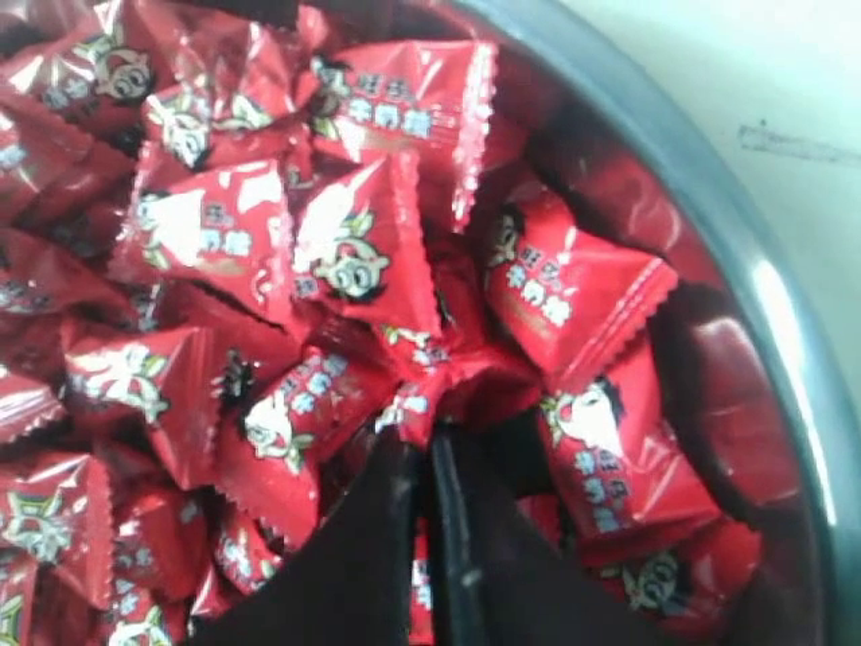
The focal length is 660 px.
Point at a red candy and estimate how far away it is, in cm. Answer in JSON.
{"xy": [386, 97], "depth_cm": 11.1}
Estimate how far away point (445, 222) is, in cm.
11.2
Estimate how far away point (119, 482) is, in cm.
12.6
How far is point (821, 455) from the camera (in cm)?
8.9
